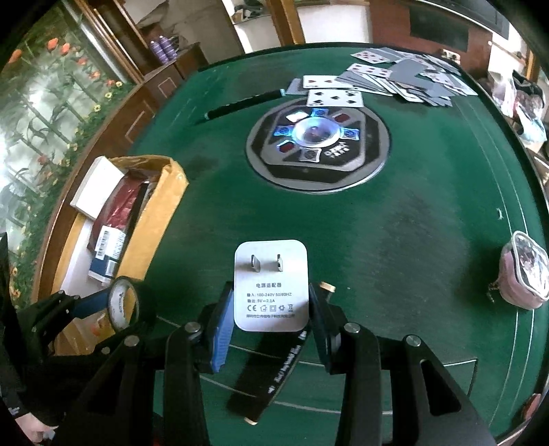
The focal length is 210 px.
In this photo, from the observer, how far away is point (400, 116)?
23.3 centimetres

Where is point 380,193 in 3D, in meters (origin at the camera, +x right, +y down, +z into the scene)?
(0.112, -0.041, 0.198)

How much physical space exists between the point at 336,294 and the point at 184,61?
164.2cm

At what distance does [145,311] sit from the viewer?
0.142 m

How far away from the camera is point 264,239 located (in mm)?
213

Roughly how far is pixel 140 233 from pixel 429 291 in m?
0.310

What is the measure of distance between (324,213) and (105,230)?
28.7 cm

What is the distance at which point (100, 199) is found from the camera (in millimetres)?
276

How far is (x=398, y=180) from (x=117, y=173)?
435mm

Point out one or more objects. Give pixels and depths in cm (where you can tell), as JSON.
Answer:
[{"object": "small pink pouch", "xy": [523, 271]}, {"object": "black pen", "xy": [244, 105], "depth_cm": 32.0}, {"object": "white power adapter", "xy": [271, 285], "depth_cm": 11.1}]

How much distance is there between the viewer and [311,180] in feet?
0.740

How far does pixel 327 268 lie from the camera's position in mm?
184

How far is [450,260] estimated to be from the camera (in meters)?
0.150

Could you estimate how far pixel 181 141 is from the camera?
33.5cm

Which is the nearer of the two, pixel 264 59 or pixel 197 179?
pixel 197 179

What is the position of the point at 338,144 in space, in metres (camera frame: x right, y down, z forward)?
(0.082, -0.109, 0.236)

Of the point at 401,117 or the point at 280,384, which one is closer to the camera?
the point at 280,384

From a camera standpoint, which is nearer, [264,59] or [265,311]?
[265,311]
